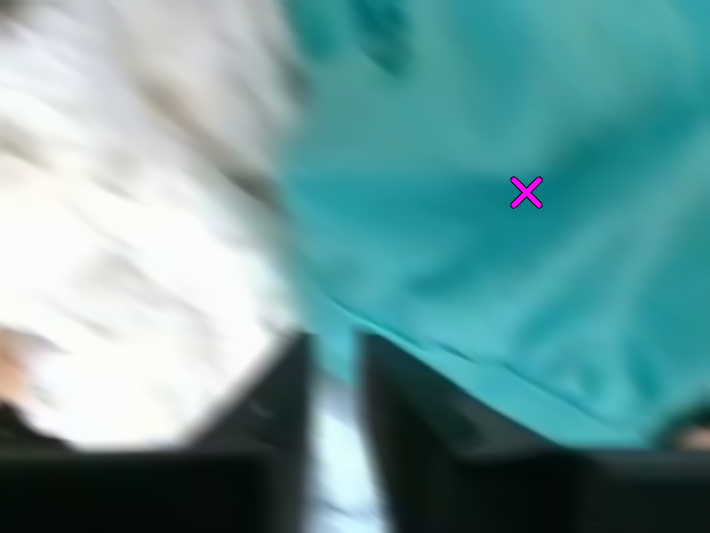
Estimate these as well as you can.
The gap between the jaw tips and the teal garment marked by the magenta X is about 7.9 inches.
